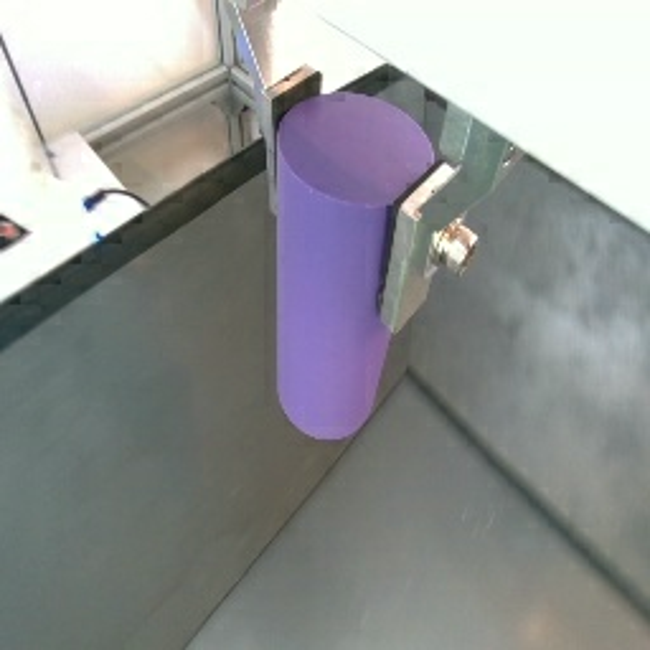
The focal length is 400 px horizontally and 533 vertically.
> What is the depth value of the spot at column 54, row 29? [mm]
Approximately 634 mm
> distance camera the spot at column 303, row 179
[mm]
Approximately 115 mm
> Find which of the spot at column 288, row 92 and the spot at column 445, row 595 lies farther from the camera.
The spot at column 445, row 595
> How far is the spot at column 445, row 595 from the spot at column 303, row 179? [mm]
Approximately 324 mm
